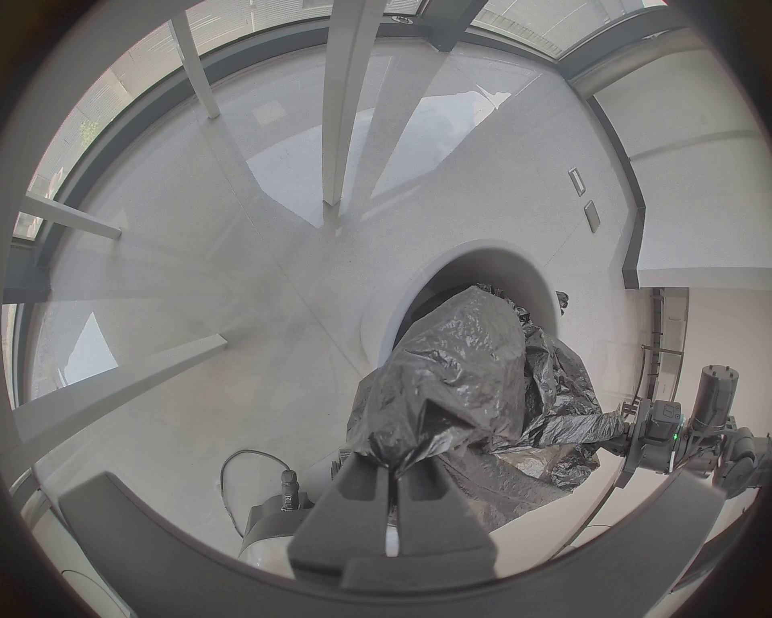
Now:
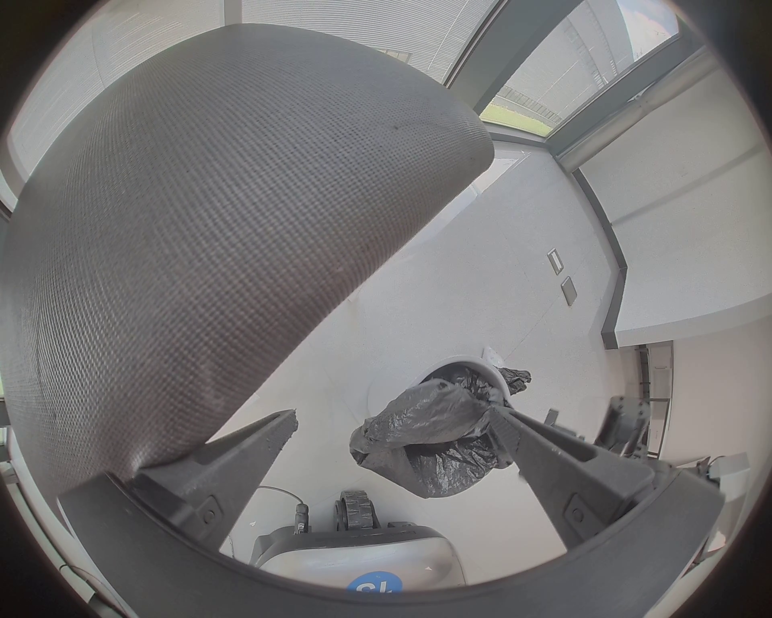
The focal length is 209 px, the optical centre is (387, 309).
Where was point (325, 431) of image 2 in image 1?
[310, 377]
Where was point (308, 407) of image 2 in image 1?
[285, 348]
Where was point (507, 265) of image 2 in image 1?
[526, 175]
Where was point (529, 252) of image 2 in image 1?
[549, 165]
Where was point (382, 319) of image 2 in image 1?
[374, 227]
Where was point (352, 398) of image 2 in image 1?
[340, 332]
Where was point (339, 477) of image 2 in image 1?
[334, 432]
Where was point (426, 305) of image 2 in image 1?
[431, 210]
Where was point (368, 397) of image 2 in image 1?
[362, 330]
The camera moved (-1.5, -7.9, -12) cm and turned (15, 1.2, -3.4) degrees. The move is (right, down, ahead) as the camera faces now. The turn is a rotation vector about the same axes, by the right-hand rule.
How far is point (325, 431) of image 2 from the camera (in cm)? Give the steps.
Same point in image 1: (310, 377)
Lens distortion: too large to triangulate
Depth ≈ 43.3 cm
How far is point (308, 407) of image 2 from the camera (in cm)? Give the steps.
Same point in image 1: (285, 348)
Lens distortion: too large to triangulate
Depth ≈ 43.2 cm
